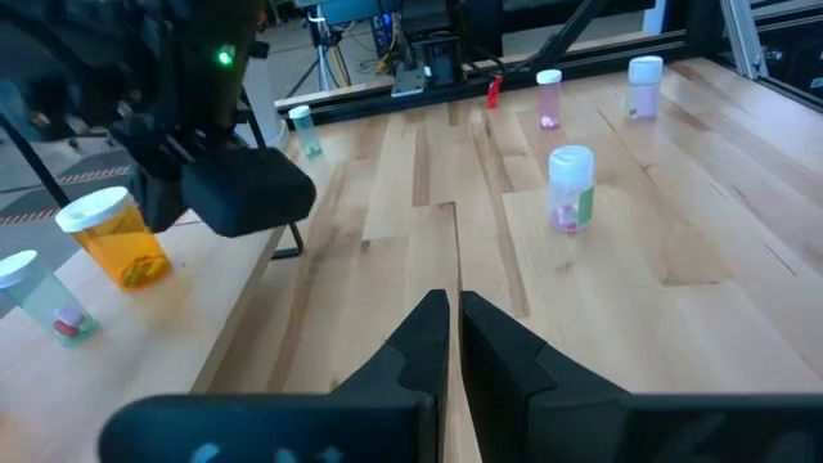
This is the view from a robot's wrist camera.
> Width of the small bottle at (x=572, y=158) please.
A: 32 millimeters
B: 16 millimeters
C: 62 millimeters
A
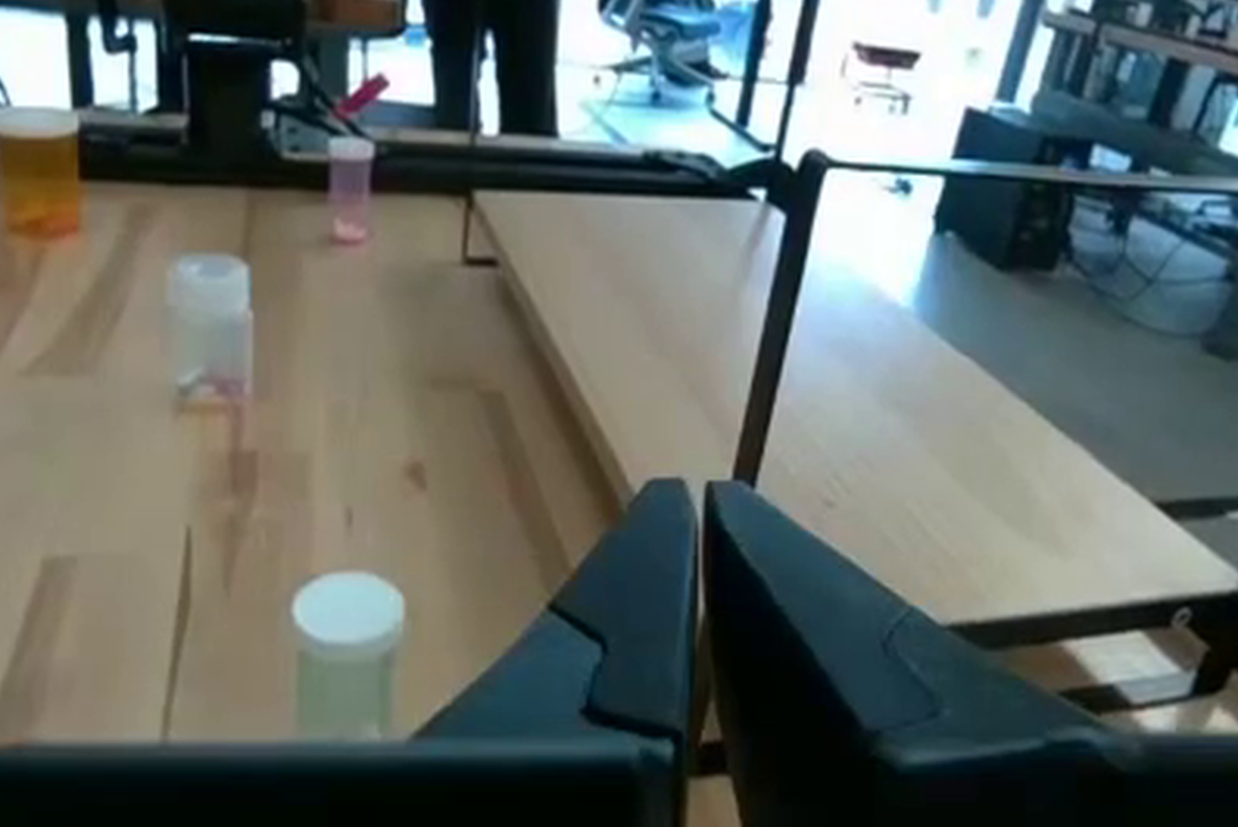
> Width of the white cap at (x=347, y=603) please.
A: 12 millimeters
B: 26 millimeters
B
